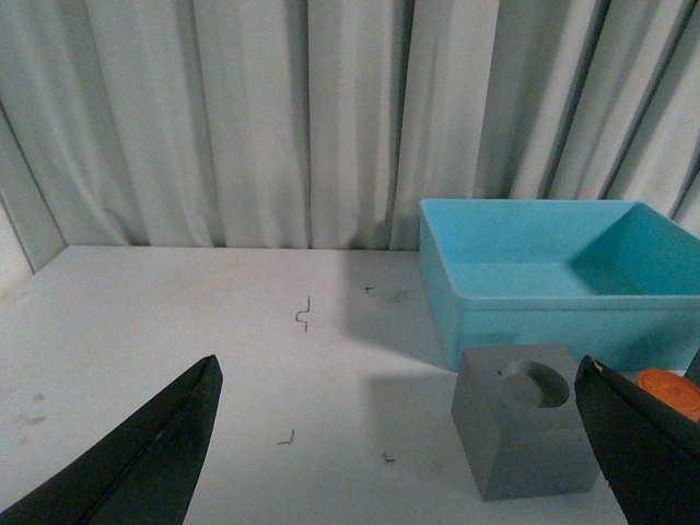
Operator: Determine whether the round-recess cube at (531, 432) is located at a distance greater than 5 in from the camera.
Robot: Yep
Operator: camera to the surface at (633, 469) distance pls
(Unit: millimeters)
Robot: Roughly 82 mm
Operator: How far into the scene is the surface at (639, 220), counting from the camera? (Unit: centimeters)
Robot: Roughly 59.9 cm
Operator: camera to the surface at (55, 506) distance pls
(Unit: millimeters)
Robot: Roughly 59 mm
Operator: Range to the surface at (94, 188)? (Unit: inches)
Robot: Roughly 24.7 in
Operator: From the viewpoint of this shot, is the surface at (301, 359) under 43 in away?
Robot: Yep
